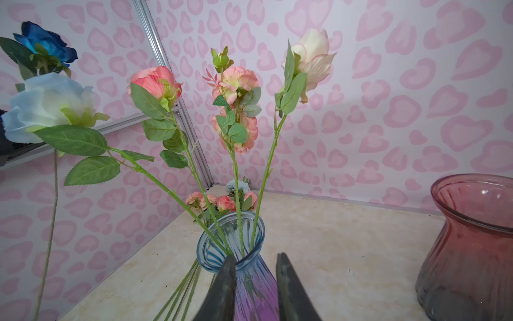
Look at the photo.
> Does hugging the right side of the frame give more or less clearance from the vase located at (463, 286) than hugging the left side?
less
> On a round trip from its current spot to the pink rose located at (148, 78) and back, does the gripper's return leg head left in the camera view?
no
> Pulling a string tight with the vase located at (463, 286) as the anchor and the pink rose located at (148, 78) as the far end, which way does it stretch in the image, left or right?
left
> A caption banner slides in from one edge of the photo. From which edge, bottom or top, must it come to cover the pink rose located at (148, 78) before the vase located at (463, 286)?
top
